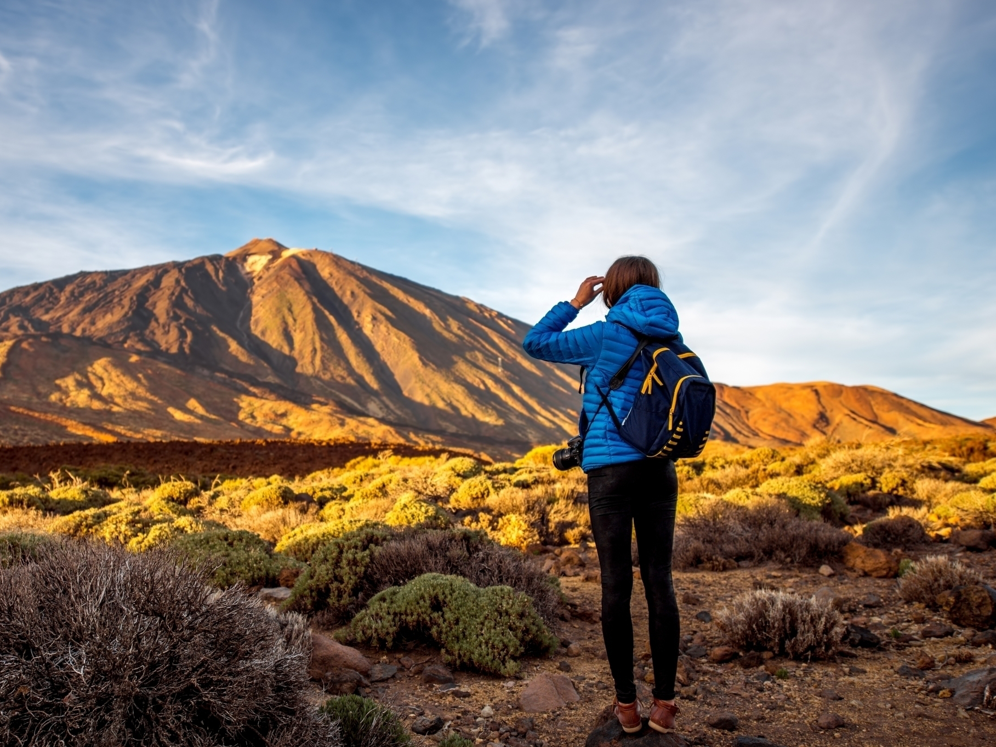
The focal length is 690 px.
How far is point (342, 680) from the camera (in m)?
4.359
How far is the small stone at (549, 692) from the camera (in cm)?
425.0
